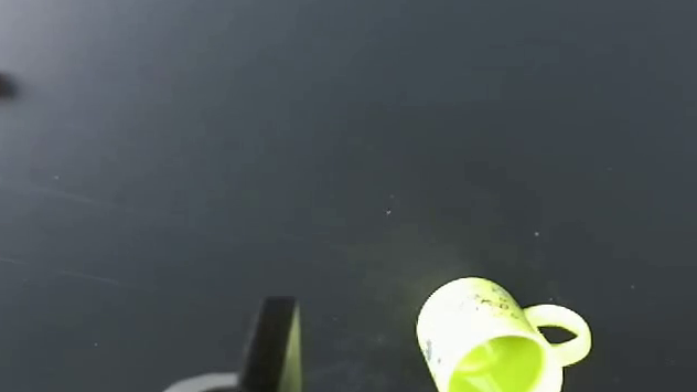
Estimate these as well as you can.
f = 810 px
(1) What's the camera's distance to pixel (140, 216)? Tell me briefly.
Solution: From the viewpoint of this photo, pixel (140, 216) is 23.1in away.
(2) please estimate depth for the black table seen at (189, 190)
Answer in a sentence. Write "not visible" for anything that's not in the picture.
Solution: The camera is separated from the black table seen at (189, 190) by 23.1in.
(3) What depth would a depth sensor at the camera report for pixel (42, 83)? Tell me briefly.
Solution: Measured from the camera, pixel (42, 83) is 21.7in away.
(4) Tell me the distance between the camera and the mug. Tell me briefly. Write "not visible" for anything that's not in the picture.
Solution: The mug appears at a camera distance of 22.1in.
